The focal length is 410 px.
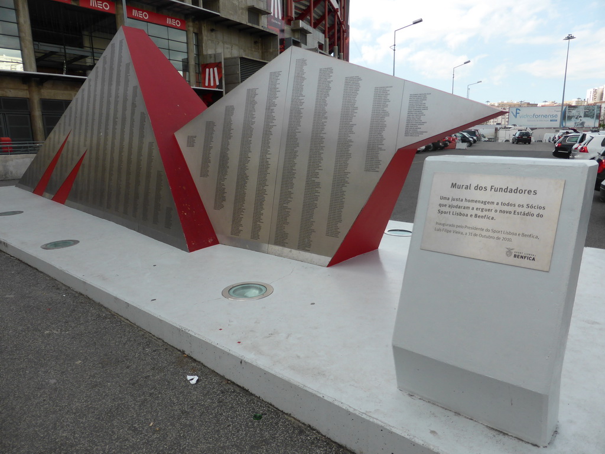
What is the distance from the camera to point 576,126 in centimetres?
5422

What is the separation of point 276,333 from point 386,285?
153 centimetres

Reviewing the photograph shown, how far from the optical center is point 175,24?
2427 cm

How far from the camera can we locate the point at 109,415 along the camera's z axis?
2551mm

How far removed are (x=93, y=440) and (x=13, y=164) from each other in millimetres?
16065

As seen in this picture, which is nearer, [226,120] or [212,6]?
[226,120]

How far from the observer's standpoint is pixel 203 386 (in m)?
2.84

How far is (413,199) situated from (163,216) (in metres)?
6.70

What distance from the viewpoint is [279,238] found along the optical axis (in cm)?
521

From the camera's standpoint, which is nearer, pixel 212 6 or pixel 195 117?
pixel 195 117

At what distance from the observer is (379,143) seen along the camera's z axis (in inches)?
172

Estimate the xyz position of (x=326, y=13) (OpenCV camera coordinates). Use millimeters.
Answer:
(2341, -20894, 39969)

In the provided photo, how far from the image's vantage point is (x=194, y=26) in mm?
25484

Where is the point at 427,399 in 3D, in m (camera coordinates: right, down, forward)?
(0.71, 0.99, 2.33)

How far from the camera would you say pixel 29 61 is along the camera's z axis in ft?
62.3

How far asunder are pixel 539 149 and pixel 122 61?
104ft

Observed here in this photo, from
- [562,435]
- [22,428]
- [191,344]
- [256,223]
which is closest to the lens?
[562,435]

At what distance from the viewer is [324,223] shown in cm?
482

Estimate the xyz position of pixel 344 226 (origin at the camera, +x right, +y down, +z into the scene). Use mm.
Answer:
(475, -10, 4664)

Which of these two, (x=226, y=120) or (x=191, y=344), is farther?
(x=226, y=120)

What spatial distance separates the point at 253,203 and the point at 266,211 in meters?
0.25

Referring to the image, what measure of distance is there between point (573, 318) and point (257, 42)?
31.2 metres

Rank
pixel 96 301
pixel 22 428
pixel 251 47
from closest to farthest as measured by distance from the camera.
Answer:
1. pixel 22 428
2. pixel 96 301
3. pixel 251 47
